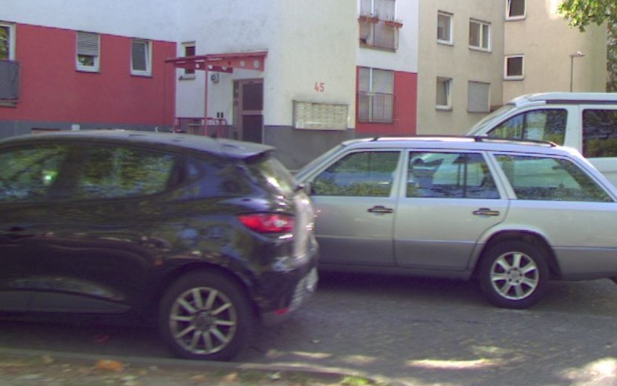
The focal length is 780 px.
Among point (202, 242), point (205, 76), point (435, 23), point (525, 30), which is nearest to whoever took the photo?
point (202, 242)

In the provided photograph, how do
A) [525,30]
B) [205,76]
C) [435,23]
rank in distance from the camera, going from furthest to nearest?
1. [525,30]
2. [435,23]
3. [205,76]

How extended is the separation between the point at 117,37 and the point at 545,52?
21439mm

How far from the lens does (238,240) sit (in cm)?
498

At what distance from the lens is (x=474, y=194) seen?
8.47 meters

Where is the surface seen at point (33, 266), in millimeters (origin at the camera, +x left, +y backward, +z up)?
(1827, -5236, -465)

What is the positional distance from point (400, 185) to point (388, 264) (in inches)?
27.9

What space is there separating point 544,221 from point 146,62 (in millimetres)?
17485

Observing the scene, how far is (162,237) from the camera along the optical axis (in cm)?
497

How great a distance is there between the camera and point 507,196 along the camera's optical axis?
700 centimetres

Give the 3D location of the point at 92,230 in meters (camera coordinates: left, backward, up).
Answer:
(1.40, -5.10, -0.23)

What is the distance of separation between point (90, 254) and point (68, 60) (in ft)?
55.3

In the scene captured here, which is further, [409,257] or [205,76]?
[205,76]

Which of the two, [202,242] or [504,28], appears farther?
[504,28]

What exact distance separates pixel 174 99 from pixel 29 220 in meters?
15.2

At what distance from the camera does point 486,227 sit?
6.97 meters

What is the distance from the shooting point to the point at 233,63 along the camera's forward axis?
19751 mm

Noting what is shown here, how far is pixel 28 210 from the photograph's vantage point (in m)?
5.18

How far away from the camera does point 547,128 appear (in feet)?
29.9

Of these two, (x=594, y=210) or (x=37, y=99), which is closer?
(x=594, y=210)

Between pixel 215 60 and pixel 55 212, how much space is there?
47.9ft

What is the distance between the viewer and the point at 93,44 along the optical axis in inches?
834

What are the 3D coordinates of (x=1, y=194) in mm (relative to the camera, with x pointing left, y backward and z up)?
(2078, -5305, -5)
